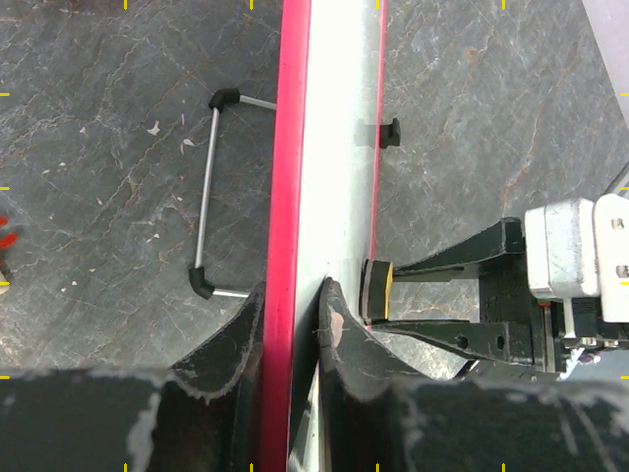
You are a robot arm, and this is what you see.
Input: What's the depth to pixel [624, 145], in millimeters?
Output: Pixel [624, 145] sits about 636 mm away.
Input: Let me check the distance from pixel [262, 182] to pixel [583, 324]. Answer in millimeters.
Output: My estimate is 231 mm.
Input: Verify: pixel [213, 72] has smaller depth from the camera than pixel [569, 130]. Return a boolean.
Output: True
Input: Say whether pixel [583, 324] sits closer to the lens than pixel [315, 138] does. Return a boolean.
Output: False
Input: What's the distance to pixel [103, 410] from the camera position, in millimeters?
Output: Close to 32 mm.
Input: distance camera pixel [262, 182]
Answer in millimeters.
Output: Approximately 338 mm.
